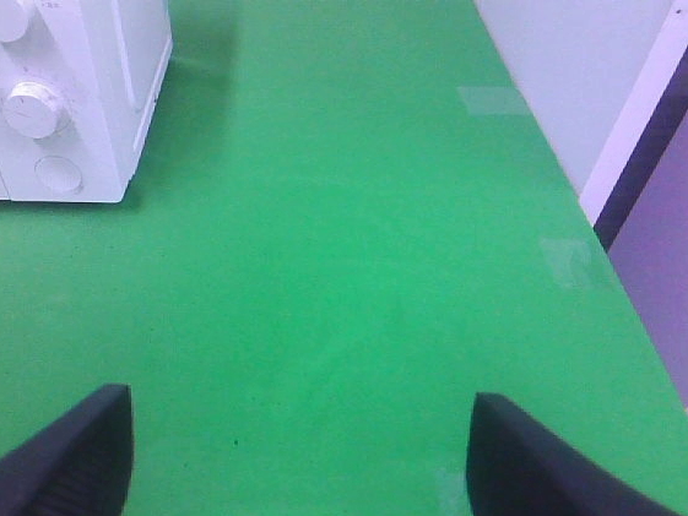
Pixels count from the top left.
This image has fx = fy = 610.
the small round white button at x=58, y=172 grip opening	0.03m
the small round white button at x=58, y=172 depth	0.49m
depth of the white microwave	0.43m
